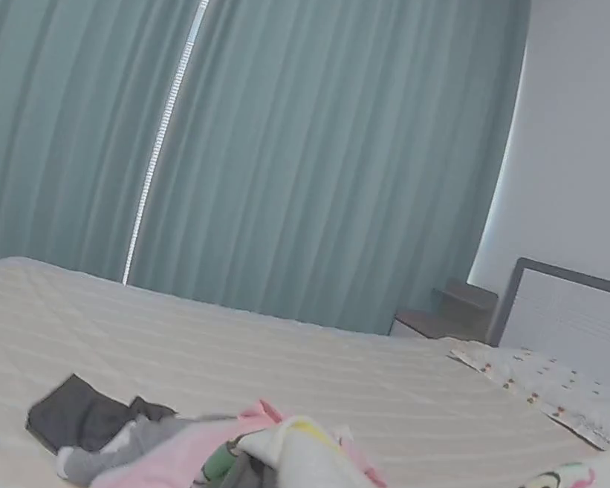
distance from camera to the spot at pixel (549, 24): 1.71 m.
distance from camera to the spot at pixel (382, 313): 1.82 m.
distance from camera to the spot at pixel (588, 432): 0.83 m.
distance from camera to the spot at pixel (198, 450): 0.32 m.
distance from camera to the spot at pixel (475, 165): 1.87 m.
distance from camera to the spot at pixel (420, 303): 1.91 m.
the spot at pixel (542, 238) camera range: 1.59 m.
